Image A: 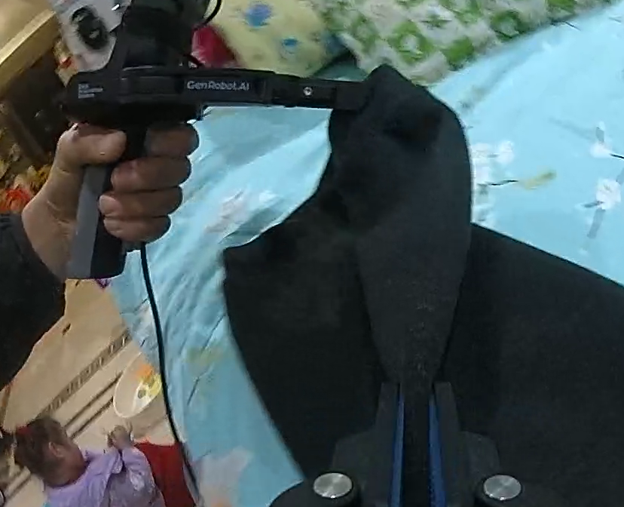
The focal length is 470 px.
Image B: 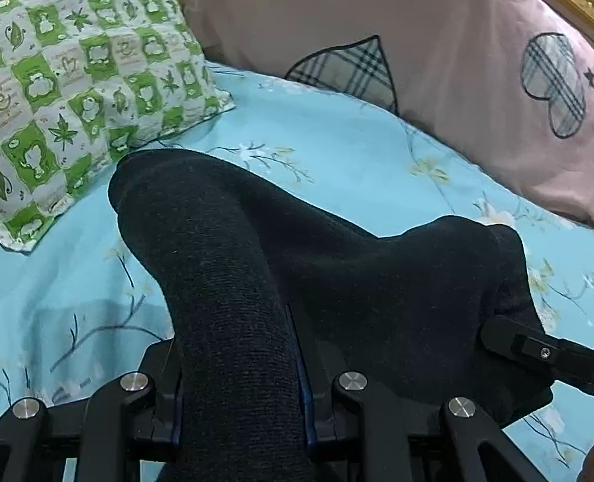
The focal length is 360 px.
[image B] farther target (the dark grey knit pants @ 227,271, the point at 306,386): the dark grey knit pants @ 227,271
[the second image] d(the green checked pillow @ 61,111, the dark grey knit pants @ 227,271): 248mm
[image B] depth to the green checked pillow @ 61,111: 242mm
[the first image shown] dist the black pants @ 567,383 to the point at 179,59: 272mm
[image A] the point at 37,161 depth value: 4257mm
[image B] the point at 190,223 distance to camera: 113mm
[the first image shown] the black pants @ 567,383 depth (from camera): 153mm
